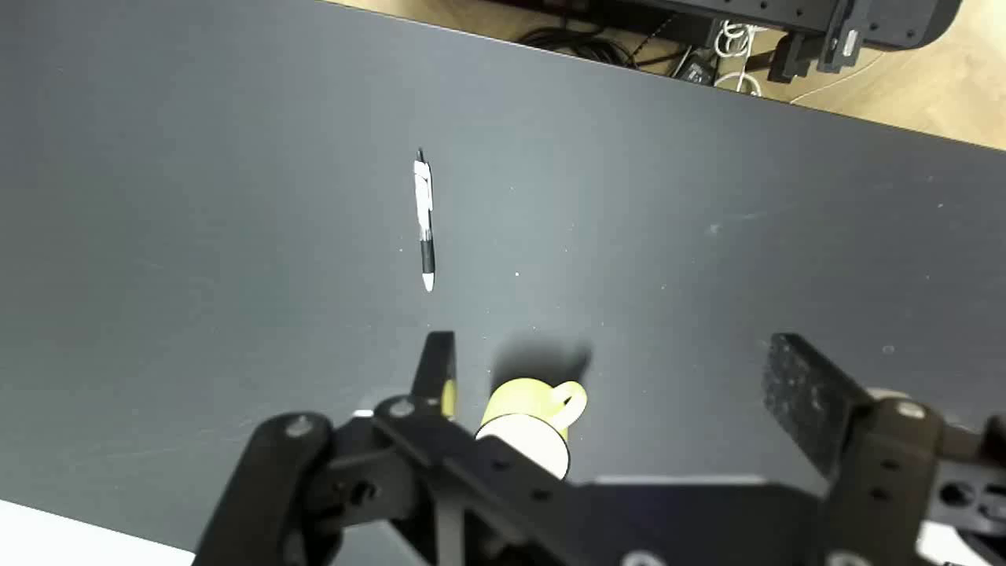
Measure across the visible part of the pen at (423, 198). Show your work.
Physical size ≈ 14.4 cm
Edges: (420, 148), (431, 291)
Apparent size = √((431 - 420)² + (291 - 148)²) = 143 px
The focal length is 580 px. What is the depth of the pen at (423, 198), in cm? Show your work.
Distance = focal length · physical size / apparent size = 580 · 14.4 / 143 = 58.4 cm
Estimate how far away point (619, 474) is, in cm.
64.5
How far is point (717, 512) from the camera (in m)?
0.09
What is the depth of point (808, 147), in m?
0.51
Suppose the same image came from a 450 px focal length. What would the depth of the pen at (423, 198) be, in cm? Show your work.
Distance = focal length · physical size / apparent size = 450 · 14.4 / 143 = 45.3 cm
